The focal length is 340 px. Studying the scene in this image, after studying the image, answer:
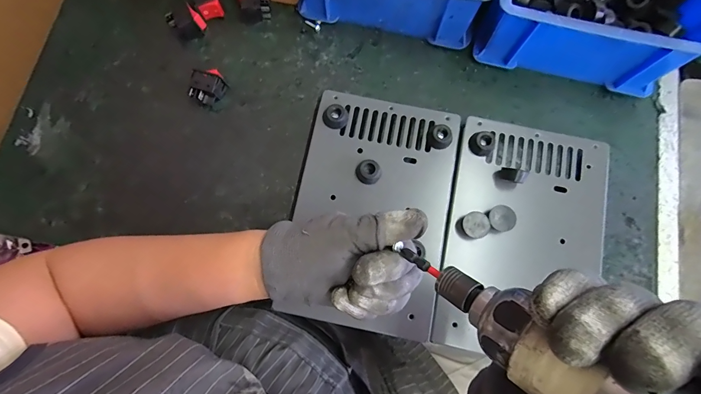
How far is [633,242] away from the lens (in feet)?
1.141

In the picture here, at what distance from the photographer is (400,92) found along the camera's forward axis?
386mm

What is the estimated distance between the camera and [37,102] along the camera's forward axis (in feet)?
1.238

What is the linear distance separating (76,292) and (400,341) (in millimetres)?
396

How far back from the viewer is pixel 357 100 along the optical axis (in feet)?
1.205

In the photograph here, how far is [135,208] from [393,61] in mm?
320

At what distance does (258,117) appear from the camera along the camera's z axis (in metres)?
0.380

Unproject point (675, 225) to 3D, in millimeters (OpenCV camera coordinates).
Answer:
(333, 29, 352)

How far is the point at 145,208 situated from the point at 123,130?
94 millimetres

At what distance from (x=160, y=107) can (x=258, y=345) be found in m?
0.278

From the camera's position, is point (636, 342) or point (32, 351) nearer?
point (636, 342)

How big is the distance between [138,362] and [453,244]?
0.267m

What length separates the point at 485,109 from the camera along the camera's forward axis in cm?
38.3

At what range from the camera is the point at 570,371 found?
133mm

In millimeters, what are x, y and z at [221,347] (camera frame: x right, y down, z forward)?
(-129, 150, 344)

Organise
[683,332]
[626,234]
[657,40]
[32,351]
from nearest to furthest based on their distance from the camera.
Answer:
[683,332] → [32,351] → [657,40] → [626,234]

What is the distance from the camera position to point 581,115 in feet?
1.245

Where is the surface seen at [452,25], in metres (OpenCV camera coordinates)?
(0.108, -0.181, 0.364)

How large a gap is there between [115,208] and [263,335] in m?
0.202

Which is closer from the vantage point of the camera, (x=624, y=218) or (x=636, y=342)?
(x=636, y=342)

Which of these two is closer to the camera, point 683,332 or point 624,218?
point 683,332

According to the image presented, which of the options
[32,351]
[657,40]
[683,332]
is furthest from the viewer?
[657,40]

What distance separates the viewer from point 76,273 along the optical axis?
26.5cm
